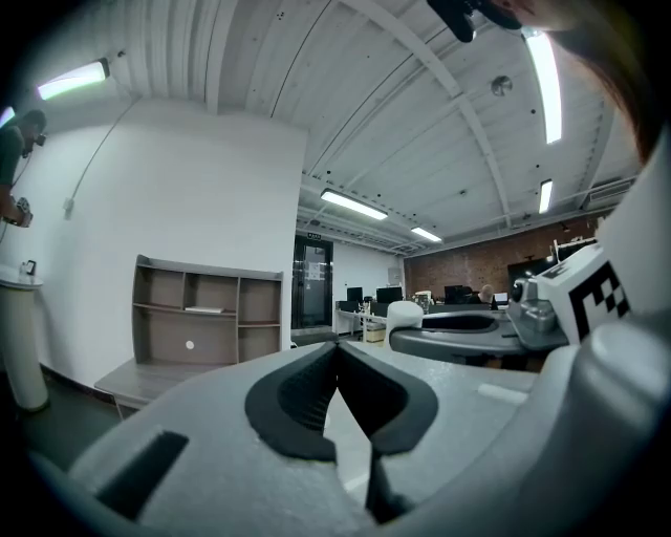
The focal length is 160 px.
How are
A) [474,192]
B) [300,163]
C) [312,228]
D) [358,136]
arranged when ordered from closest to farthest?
1. [300,163]
2. [358,136]
3. [474,192]
4. [312,228]

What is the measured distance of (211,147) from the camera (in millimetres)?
868

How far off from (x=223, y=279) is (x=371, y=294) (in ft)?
15.153

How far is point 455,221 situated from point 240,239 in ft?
14.823

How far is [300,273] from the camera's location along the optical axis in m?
4.149

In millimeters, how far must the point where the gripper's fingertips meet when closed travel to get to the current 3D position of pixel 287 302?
1041

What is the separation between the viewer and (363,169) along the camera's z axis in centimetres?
206.3

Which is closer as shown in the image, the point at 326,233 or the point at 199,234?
the point at 199,234

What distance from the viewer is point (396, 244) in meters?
5.173

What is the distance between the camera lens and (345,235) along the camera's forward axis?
4.466 meters

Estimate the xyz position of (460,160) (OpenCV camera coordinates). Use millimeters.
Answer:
(1745, -1469, 1636)

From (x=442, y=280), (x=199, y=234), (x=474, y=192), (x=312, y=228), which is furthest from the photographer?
(x=442, y=280)

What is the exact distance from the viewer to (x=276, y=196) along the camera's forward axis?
1.127m

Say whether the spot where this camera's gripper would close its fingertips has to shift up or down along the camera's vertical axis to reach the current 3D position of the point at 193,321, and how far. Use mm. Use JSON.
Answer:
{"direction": "down", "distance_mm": 282}

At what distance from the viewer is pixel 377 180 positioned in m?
2.306

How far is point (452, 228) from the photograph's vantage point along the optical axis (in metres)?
3.762

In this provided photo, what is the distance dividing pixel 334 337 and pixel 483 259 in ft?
15.787

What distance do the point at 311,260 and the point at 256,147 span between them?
340.6cm

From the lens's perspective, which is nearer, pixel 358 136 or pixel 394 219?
pixel 358 136

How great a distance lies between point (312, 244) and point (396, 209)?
242.0 centimetres

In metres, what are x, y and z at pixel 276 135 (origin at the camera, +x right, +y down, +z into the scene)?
(-0.567, -1.226, 1.194)

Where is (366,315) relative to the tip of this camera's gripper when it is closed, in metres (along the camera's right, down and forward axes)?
(0.611, 0.975, 3.037)

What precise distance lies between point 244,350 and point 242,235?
0.759 metres

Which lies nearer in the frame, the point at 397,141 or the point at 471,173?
the point at 397,141

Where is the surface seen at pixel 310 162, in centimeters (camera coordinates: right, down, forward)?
(-34.8, -141.5, 192.5)

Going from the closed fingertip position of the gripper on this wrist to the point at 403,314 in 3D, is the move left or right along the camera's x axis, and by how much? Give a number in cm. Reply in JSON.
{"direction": "right", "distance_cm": 4.8}

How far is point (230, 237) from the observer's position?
3.006 feet
